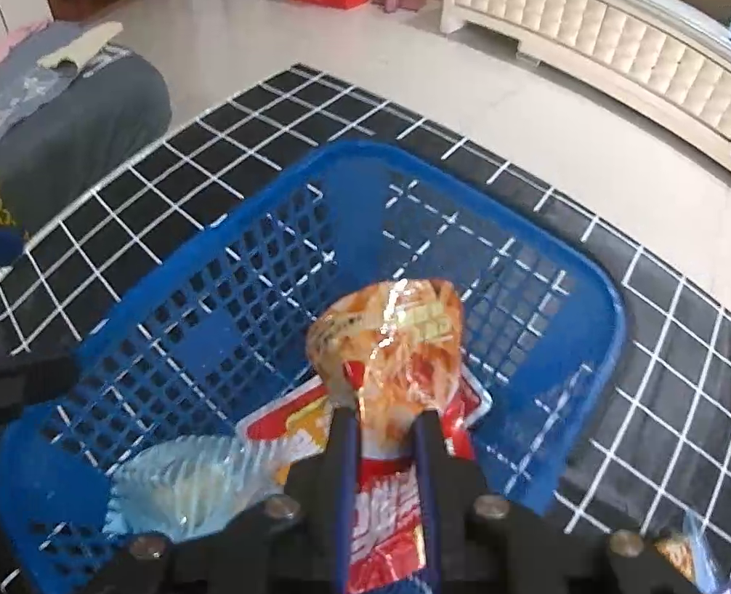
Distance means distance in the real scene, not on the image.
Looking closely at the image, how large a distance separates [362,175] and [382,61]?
4.259ft

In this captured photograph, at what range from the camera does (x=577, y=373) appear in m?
0.17

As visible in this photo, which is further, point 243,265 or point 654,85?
point 654,85

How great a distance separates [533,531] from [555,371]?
149mm

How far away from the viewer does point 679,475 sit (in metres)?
0.24

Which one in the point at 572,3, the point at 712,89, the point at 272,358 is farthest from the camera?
the point at 572,3

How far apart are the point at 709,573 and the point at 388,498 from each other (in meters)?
0.26

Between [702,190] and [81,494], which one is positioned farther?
[702,190]

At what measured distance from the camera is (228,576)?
60 millimetres

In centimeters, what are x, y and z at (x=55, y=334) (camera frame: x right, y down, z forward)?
(-25.8, 2.9, 30.4)

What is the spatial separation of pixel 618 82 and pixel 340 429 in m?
1.50

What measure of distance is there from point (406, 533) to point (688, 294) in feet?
1.16

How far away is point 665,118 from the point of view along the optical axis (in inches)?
43.40

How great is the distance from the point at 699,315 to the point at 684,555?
0.21m

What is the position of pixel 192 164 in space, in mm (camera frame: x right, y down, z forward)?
(-172, -131, 405)

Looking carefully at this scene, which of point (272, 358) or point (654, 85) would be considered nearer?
point (272, 358)

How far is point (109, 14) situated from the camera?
1827mm

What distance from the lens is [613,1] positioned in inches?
37.39

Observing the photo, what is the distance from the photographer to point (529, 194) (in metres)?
0.38

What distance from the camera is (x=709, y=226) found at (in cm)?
95.1

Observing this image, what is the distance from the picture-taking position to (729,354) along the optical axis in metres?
0.29

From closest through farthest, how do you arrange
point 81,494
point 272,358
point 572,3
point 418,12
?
point 81,494, point 272,358, point 572,3, point 418,12

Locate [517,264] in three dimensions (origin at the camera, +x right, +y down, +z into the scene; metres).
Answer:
(0.076, -0.017, 0.214)
